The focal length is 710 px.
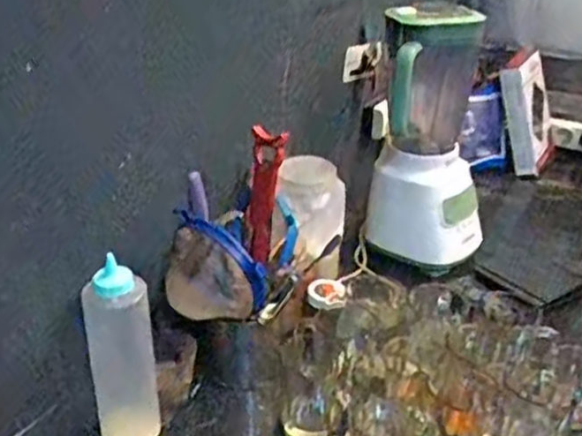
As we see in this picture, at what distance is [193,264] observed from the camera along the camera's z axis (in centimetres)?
82.2

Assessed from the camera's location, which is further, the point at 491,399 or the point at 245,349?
the point at 245,349

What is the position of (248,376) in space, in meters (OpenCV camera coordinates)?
(-0.052, 0.196, 0.876)

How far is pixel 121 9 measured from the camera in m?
0.713

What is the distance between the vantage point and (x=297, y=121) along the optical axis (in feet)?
4.072

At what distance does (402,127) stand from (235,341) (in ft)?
1.513

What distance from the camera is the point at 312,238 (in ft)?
3.558

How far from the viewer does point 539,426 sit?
82.4 centimetres

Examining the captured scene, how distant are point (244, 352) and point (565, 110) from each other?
105.3 centimetres

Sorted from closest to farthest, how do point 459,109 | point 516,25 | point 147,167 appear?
point 147,167, point 459,109, point 516,25

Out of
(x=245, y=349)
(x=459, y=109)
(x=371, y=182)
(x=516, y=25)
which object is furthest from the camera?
(x=516, y=25)

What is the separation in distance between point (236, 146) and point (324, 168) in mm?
221

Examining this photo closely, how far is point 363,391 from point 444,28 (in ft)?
1.685

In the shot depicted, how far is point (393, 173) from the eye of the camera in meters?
1.133

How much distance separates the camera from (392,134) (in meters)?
1.146

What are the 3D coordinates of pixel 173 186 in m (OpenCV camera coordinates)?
(-0.130, -0.035, 0.778)

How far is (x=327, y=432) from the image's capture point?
81.5 centimetres

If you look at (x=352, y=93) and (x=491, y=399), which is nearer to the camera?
(x=491, y=399)

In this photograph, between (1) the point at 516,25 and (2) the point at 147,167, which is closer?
(2) the point at 147,167

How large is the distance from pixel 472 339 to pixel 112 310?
43.4 cm

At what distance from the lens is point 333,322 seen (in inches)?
34.60

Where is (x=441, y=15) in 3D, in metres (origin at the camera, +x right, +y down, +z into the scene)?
(0.207, -0.280, 0.979)

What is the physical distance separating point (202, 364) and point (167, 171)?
0.256m
